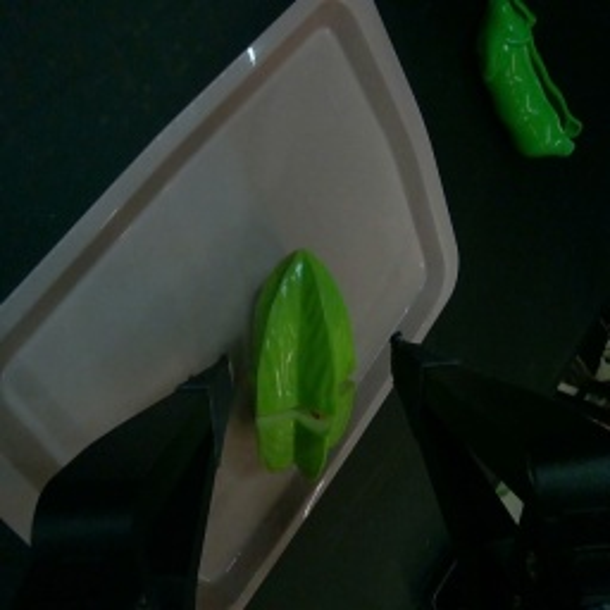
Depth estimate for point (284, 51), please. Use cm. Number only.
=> 16.2
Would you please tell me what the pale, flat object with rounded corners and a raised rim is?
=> It is a tray.
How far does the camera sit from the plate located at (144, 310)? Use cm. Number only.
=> 14.9
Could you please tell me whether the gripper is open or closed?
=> The gripper is open.
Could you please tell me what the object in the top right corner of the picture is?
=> It is a shiny green object with a long, bumpy shape, possibly a toy vegetable such as a pea pod.
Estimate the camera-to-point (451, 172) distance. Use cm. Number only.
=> 22.8
